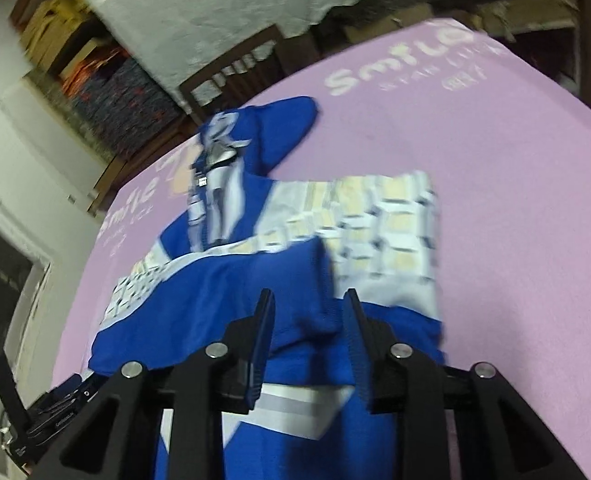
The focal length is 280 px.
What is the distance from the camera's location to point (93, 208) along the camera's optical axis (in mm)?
1184

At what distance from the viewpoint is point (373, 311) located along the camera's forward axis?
0.514 feet

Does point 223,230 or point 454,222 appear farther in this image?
point 223,230

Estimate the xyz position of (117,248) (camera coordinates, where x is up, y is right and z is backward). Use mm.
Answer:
(-20, -337, -456)

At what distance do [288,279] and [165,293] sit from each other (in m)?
0.139

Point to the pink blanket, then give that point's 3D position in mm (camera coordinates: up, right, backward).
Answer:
(516, 202), at (24, 152, -148)

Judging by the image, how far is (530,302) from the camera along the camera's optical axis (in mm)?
114

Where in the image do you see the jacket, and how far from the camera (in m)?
[202, 294], 0.216 m

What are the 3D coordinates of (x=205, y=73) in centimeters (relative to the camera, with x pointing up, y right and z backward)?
(49.4, -27.5, -70.4)

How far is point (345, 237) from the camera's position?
0.661 ft

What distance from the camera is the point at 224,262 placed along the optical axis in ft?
0.729

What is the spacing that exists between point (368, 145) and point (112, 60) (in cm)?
155.9

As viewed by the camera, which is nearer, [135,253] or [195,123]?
[135,253]

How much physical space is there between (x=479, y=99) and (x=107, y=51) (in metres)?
1.753

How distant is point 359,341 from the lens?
0.087 m

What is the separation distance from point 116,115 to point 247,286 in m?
1.481

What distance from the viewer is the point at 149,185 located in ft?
1.743

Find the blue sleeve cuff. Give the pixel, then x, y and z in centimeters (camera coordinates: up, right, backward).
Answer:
(311, 298), at (-3.4, 0.9, -16.2)

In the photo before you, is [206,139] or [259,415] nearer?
[259,415]

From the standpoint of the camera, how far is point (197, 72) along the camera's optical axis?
0.698 m
